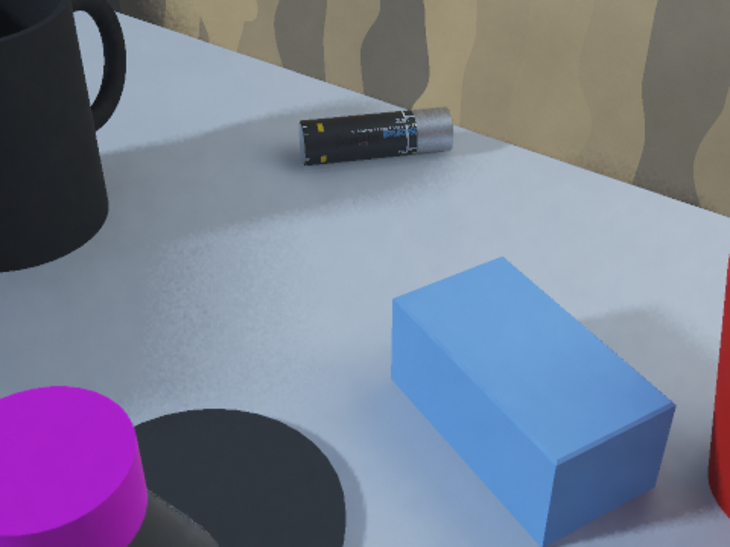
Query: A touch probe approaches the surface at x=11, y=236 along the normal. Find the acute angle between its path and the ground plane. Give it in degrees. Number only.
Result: 0
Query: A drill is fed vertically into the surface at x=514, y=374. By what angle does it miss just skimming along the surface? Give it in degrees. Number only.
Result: 90
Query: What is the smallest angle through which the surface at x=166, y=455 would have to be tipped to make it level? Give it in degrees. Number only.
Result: 0
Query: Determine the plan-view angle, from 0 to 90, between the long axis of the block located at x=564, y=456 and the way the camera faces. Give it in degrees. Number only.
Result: 31
